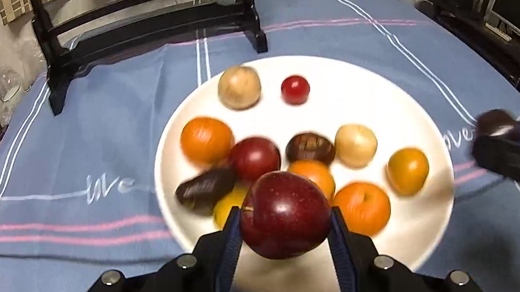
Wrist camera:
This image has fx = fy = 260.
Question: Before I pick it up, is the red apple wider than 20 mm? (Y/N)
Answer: Y

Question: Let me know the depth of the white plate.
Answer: about 247 mm

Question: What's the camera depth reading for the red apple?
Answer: about 94 mm

